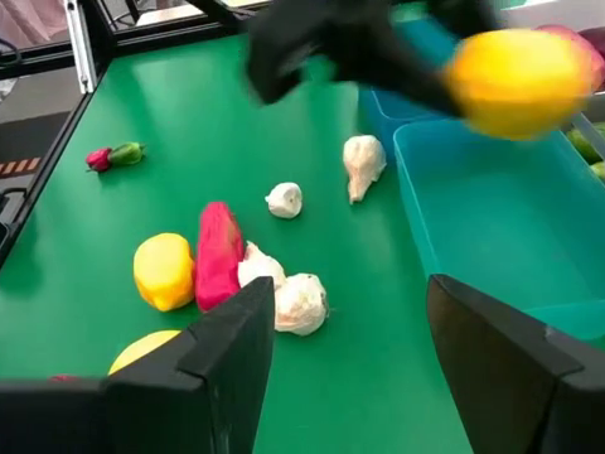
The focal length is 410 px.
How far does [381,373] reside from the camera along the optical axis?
278 millimetres

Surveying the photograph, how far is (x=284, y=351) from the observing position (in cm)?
30.1

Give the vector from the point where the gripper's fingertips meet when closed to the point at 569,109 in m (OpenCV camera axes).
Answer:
(0.117, -0.076, 0.086)

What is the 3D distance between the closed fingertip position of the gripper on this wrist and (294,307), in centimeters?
18.0

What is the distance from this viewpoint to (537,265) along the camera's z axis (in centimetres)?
31.0

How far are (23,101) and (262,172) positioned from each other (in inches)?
119.24

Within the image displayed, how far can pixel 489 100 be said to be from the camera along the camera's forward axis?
7.99 inches

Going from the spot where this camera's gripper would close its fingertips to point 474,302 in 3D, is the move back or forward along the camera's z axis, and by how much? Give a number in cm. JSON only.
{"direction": "back", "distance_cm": 2.5}

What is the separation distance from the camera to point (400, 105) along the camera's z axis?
482 mm

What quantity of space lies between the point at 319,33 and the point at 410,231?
0.211 meters

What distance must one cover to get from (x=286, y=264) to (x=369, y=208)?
0.310ft

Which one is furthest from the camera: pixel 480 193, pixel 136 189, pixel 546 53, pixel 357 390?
pixel 136 189

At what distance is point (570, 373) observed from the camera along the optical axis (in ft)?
0.187

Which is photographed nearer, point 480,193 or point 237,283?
point 237,283

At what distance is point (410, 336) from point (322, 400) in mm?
77

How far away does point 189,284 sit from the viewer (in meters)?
0.322

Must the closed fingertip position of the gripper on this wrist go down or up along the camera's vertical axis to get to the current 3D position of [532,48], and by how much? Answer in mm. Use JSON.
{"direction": "up", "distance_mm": 103}

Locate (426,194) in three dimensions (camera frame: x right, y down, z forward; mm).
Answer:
(114, -29, 374)

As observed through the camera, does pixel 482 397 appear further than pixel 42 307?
No

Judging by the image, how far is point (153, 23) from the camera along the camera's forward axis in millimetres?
750

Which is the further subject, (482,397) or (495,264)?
(495,264)

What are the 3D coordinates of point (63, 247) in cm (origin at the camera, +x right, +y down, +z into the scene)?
(-24.1, 2.1, 41.4)

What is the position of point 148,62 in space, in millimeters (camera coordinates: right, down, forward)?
(-256, -273, 679)

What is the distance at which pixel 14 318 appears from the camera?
363 millimetres

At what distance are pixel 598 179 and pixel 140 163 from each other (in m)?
0.452

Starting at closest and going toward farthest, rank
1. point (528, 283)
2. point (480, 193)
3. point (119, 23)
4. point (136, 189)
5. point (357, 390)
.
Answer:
point (357, 390), point (528, 283), point (480, 193), point (136, 189), point (119, 23)

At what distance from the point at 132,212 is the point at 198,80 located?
0.880ft
